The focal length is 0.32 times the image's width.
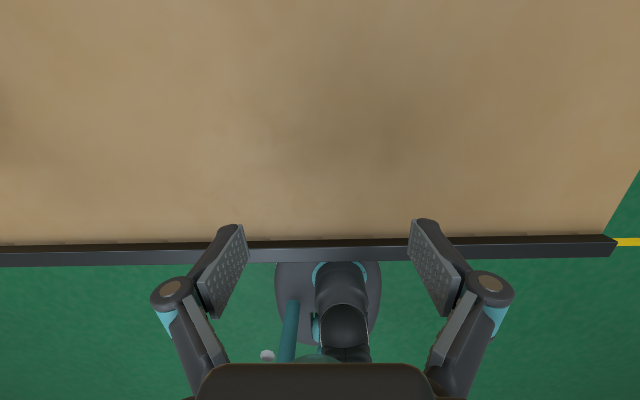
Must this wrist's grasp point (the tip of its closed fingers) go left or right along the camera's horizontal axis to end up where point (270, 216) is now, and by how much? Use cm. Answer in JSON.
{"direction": "left", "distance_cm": 5.5}

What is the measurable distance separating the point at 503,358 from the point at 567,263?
85.9cm

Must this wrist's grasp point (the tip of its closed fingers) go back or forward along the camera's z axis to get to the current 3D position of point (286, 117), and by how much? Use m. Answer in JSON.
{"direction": "forward", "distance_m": 0.055}

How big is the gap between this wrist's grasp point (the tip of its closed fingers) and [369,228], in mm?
111

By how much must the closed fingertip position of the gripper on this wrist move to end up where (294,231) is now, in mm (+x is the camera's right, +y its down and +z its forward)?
(-31, 11, 103)

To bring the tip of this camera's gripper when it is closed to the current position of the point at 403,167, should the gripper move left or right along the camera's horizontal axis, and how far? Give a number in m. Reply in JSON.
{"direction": "right", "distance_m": 0.073}

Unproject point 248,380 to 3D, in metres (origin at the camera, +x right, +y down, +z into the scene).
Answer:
(-0.010, 0.024, 0.030)

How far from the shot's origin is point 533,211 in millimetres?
223

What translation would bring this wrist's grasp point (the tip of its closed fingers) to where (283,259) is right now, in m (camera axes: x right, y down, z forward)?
(-0.042, 0.039, 0.100)

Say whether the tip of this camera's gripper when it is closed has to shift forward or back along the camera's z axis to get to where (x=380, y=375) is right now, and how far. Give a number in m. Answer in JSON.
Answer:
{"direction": "back", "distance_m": 0.105}

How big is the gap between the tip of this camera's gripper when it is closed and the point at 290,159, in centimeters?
9.7

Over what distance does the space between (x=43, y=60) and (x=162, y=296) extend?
0.751 ft

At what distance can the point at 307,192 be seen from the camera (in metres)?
0.22

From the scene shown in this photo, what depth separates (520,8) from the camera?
15.6 centimetres

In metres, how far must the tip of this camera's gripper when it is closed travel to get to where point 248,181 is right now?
0.11

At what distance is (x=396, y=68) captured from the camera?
173mm

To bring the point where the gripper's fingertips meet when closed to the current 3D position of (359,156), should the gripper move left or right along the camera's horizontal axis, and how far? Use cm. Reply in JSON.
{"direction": "right", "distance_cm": 3.2}

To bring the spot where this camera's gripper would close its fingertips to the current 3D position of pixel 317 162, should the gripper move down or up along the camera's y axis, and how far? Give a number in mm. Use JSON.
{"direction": "up", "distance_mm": 57}

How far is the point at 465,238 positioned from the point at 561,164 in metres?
0.10

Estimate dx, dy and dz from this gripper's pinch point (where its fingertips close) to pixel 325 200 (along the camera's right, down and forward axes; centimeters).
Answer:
(0.2, -2.2, 8.7)
